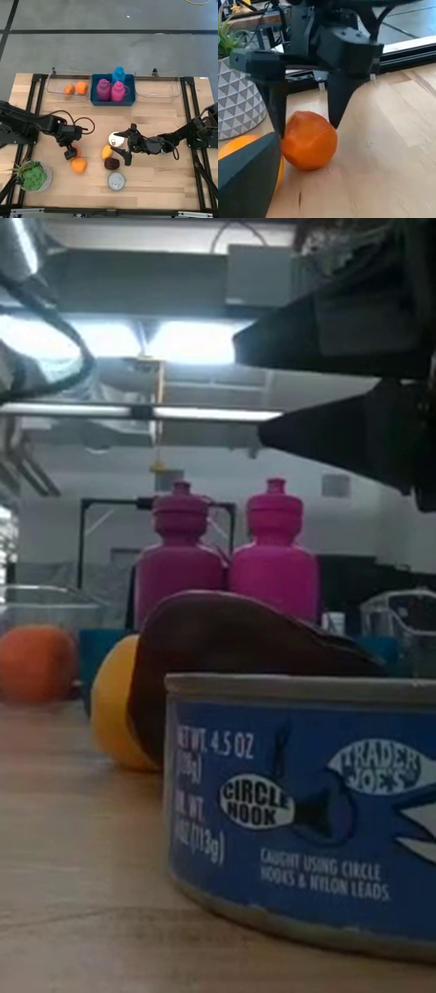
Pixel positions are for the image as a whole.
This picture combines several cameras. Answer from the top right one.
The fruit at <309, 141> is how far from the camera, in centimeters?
It's 30.6 cm away.

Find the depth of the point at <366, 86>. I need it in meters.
Its depth is about 0.517 m.

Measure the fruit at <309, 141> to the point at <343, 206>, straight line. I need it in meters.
0.078 m

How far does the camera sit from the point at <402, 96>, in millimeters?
459 mm.

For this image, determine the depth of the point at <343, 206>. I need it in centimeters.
About 27.7 cm.

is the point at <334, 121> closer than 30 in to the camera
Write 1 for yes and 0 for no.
1

